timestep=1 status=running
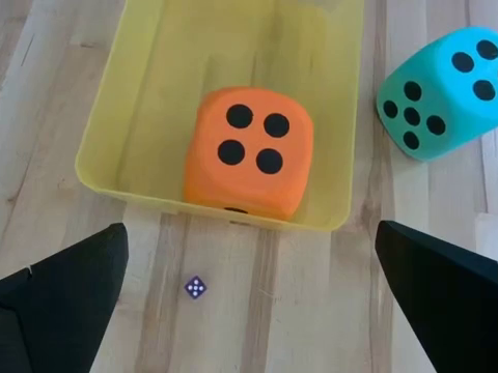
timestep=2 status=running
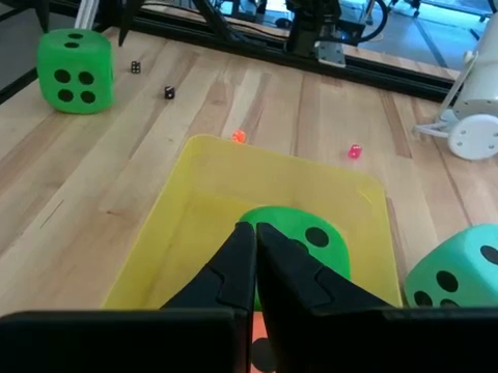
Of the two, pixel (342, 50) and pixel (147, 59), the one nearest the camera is pixel (147, 59).
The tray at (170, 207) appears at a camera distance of 0.29 m.
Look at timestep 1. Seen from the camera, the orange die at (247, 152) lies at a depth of 0.22 m.
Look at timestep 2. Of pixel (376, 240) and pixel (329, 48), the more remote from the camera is pixel (329, 48).
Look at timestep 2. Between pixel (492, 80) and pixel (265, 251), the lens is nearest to pixel (265, 251).
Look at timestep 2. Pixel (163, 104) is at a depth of 0.47 m.
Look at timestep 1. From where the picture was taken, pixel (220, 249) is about 0.28 m away.
